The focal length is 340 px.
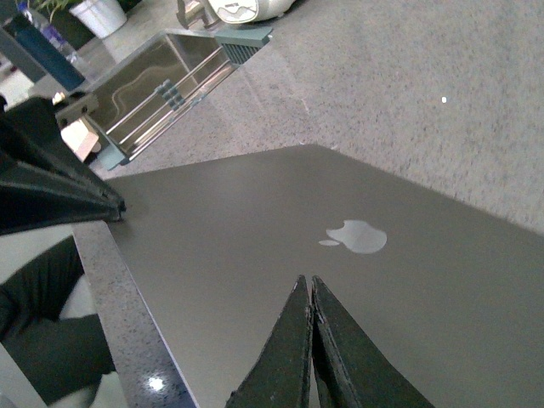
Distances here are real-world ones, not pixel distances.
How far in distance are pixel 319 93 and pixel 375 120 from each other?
10.6 cm

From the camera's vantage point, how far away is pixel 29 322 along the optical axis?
81.3 cm

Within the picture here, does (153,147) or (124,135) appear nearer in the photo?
(153,147)

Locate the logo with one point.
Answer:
[357, 236]

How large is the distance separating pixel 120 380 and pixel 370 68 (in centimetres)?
42.0

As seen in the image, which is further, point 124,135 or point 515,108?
point 124,135

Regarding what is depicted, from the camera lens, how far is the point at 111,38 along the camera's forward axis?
1.189 meters

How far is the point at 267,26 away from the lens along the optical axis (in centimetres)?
64.2

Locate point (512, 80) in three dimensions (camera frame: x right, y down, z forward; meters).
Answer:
(0.213, -0.114, 0.298)

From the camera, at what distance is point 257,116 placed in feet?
1.499

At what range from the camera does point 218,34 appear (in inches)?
28.67

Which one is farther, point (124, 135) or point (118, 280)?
point (124, 135)

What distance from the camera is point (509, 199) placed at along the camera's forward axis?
23.2cm

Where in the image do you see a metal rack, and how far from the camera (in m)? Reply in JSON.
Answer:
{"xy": [161, 93], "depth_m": 0.721}

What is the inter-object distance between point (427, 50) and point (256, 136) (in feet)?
0.723

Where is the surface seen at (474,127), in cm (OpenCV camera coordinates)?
(17.2, -6.9, 28.5)

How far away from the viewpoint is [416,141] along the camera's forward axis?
30.4 centimetres

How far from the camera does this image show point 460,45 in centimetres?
36.1

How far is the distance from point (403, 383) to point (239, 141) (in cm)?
39.8
